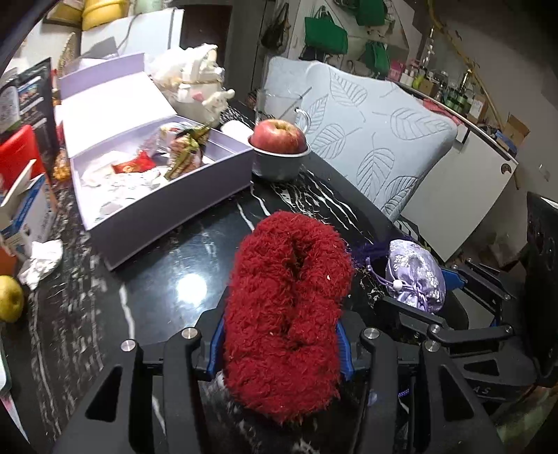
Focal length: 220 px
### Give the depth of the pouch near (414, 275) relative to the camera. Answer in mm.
127 millimeters

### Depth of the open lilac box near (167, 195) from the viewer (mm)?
192 millimeters

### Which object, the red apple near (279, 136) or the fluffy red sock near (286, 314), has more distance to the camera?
the red apple

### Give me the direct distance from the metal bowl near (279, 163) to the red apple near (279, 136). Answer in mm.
37 millimeters

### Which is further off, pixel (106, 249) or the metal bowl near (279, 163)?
the metal bowl near (279, 163)

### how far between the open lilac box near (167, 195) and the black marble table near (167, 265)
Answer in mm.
70 millimeters

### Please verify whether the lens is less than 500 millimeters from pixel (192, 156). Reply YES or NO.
YES

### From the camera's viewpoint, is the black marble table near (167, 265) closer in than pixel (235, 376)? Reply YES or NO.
NO

